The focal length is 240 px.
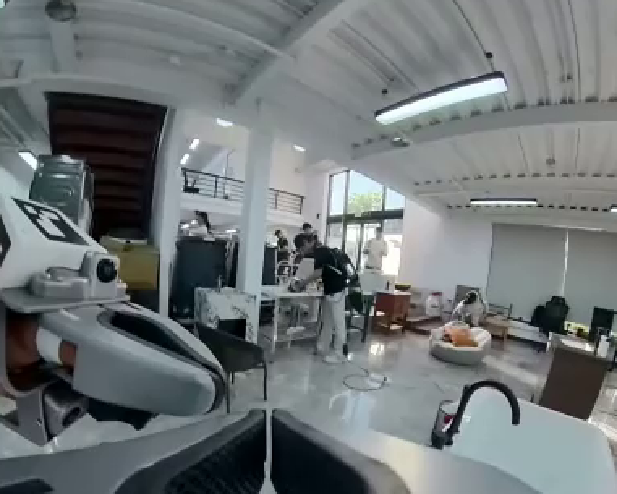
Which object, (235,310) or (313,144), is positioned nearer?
(235,310)

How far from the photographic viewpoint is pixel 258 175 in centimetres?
272.1

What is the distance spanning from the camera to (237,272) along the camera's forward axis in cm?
271.9

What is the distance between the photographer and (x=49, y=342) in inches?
3.22

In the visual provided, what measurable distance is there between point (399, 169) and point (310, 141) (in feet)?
6.45

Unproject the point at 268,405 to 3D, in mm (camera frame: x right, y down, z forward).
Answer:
(-294, 1257, 1667)

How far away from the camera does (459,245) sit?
5.42 meters

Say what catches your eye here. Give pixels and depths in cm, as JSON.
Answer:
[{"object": "white column", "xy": [255, 224], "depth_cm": 268.0}, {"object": "dark staircase", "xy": [112, 136], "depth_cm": 244.9}]

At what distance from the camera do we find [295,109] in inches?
114.18

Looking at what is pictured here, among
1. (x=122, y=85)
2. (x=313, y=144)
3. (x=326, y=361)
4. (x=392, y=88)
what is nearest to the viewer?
(x=122, y=85)

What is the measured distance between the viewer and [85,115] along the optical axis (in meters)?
2.05

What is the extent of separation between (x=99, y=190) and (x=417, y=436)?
4.58m

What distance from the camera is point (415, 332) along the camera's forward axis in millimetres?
4590

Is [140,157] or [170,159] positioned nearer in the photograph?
[170,159]

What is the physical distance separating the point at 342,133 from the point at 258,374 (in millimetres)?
3273

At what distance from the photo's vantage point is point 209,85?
227.6cm

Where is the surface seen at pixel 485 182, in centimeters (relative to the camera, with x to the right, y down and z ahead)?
(316.3, -123.9, 406.4)

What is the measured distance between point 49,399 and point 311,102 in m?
3.22
